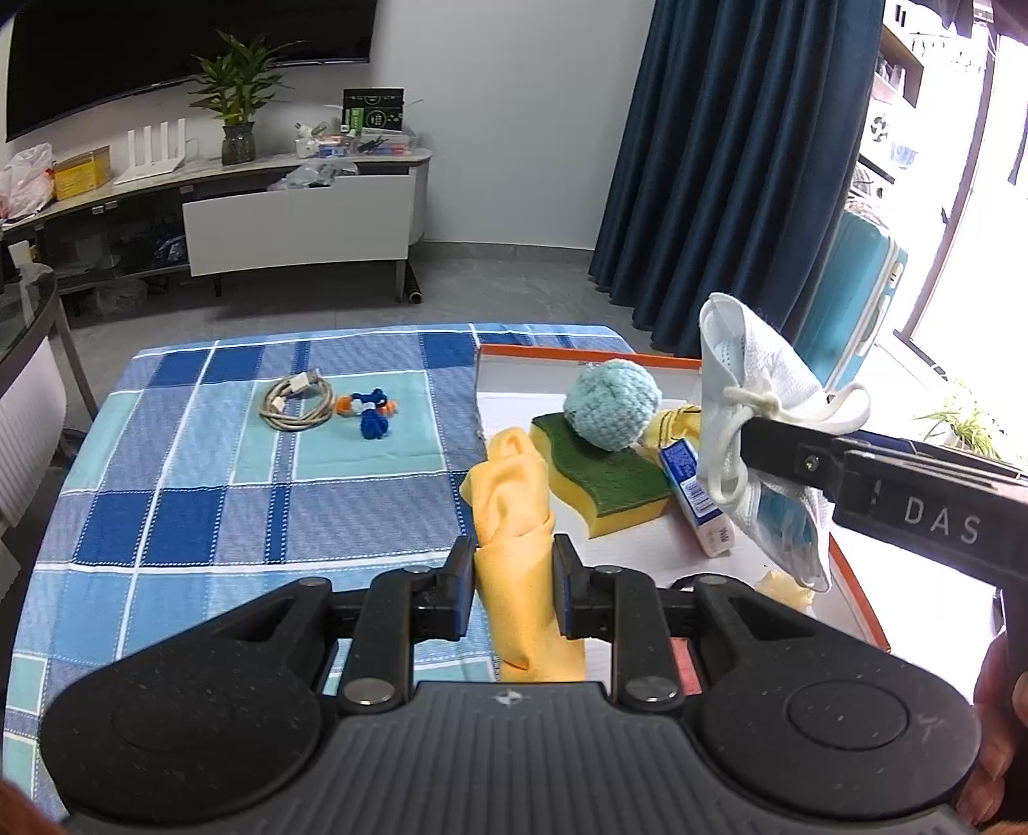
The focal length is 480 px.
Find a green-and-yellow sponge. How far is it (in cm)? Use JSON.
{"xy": [615, 491], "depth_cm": 31.6}
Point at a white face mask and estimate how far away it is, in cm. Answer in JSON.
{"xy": [755, 375], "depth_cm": 15.6}
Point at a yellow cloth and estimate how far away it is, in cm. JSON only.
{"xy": [505, 491], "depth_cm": 14.8}
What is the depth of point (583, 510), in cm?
32.7
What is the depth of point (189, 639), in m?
0.062
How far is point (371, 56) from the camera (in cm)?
108.2
